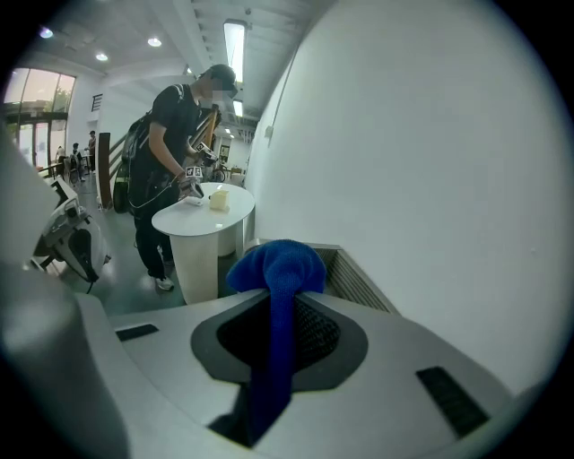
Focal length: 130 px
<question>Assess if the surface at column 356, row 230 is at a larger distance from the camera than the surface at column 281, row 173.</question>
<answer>Nope</answer>
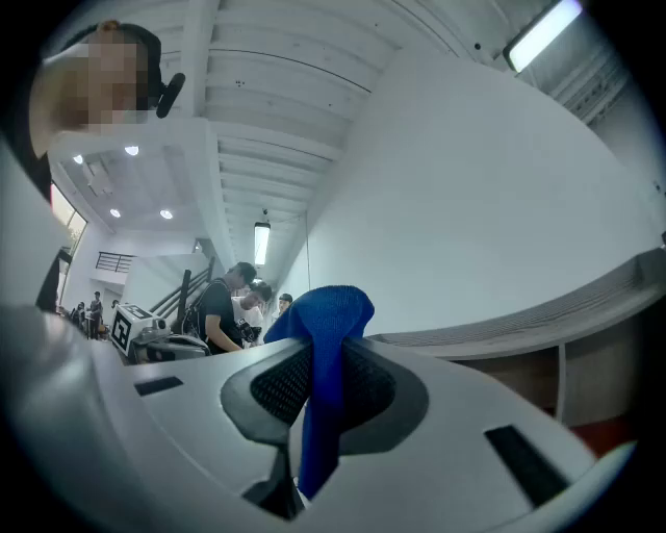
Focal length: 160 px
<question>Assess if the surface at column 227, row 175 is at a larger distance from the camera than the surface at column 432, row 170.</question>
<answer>Yep</answer>
